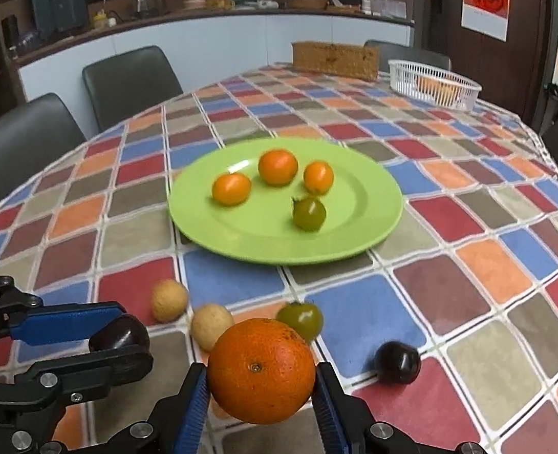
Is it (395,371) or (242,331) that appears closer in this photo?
(242,331)

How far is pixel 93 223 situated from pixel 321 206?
23.4 cm

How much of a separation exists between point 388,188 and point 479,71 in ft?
7.352

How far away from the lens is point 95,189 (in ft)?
1.167

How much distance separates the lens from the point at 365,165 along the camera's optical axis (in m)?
0.336

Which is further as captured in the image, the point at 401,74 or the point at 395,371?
the point at 401,74

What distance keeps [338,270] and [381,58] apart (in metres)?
1.158

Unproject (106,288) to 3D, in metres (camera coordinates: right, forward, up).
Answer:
(-0.138, 0.223, -0.045)

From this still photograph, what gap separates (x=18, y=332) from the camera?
0.330 feet

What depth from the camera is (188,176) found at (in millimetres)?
319

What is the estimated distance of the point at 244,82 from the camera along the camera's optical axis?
0.783 meters

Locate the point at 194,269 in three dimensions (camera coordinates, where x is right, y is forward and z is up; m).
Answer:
(-0.066, 0.237, -0.032)

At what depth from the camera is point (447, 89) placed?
0.643 metres

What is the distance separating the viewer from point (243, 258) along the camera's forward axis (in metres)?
0.218

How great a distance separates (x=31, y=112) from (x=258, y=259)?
903mm

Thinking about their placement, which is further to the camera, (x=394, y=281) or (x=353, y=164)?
(x=353, y=164)

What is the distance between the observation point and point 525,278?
0.756 ft

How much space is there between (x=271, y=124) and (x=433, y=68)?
654 mm

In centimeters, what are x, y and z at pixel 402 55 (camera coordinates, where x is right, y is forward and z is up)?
(48.5, 105.8, 70.0)

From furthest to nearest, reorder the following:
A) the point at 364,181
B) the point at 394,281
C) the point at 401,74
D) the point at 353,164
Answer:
1. the point at 401,74
2. the point at 353,164
3. the point at 364,181
4. the point at 394,281

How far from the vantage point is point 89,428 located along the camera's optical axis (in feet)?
0.437

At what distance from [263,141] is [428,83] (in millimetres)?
543

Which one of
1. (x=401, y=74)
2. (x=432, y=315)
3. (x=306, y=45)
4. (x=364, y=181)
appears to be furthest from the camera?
(x=306, y=45)
